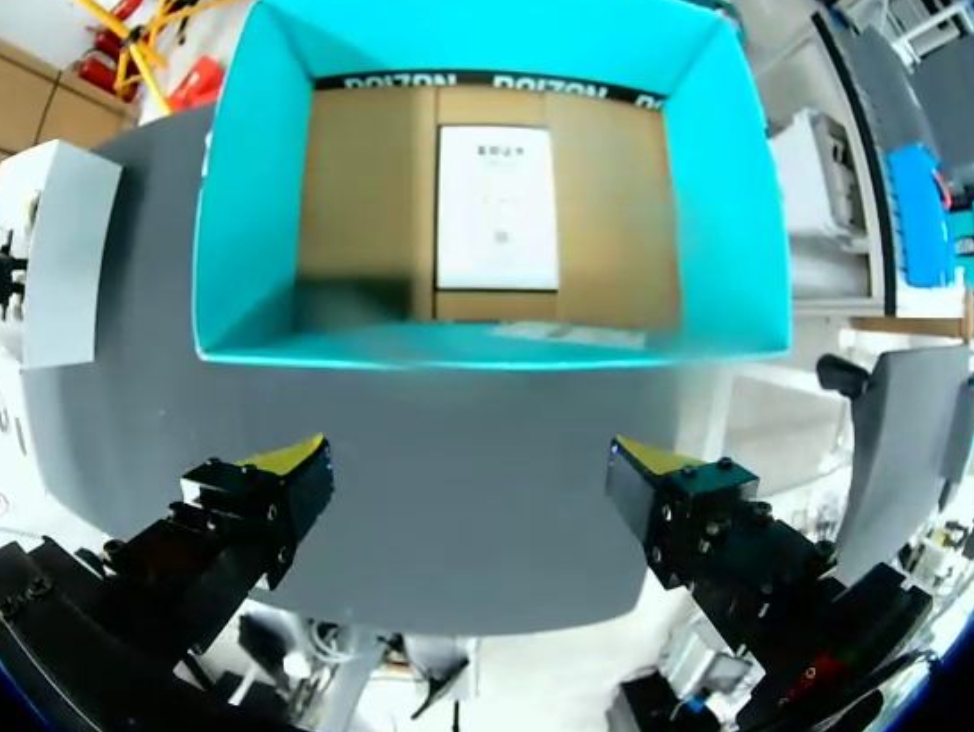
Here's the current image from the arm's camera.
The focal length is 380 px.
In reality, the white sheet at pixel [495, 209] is 0.112 meters wide.
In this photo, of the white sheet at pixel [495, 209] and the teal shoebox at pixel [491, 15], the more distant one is the white sheet.
